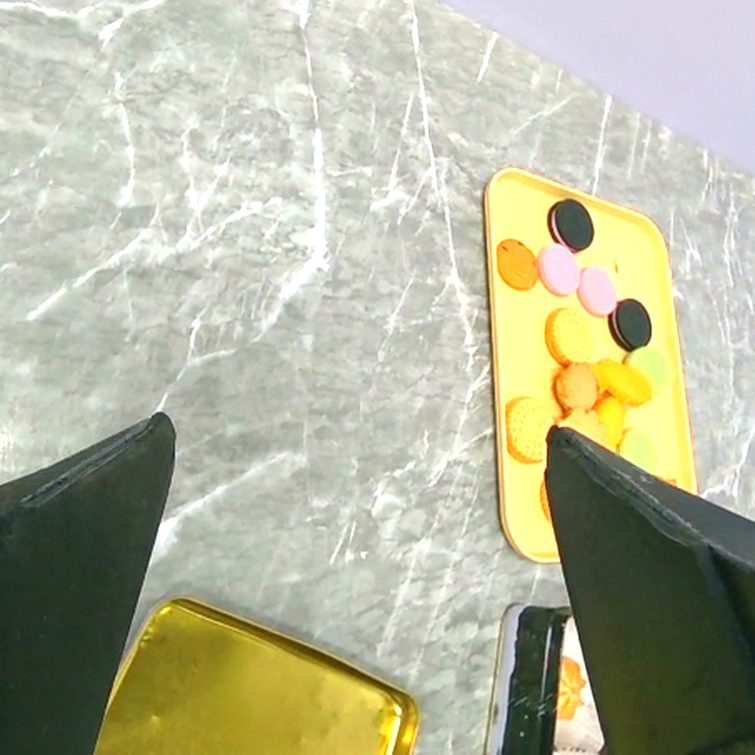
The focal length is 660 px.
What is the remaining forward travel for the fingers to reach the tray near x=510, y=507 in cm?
About 13.5 cm along the axis.
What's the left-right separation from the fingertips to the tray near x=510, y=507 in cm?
Best guess: 9.6 cm to the right.
